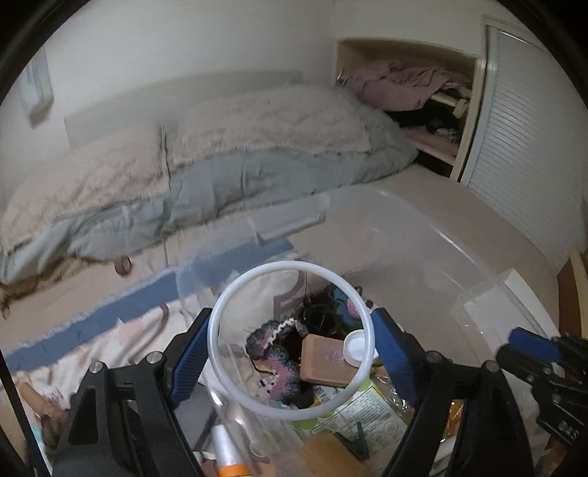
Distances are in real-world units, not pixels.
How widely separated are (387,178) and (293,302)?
66.6 centimetres

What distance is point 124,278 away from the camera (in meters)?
0.430

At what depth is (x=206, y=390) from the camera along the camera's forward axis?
0.794 ft

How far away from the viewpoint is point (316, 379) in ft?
0.774

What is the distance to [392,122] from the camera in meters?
0.828

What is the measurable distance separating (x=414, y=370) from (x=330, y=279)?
0.069 meters

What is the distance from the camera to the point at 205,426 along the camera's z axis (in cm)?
20.5

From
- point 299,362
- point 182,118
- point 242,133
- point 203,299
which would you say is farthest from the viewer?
point 182,118

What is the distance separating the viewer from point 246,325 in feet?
1.132

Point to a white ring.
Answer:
(235,294)

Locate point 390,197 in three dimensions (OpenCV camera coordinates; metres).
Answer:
(0.125, -0.068, 0.261)

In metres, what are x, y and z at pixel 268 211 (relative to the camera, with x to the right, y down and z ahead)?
(-0.025, -0.045, 0.245)

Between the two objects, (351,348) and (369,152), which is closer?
(351,348)

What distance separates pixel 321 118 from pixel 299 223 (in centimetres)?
62.4

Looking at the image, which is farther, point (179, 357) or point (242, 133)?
point (242, 133)

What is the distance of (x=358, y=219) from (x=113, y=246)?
576 mm

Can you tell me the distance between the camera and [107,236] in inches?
17.32

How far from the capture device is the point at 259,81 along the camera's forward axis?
858mm
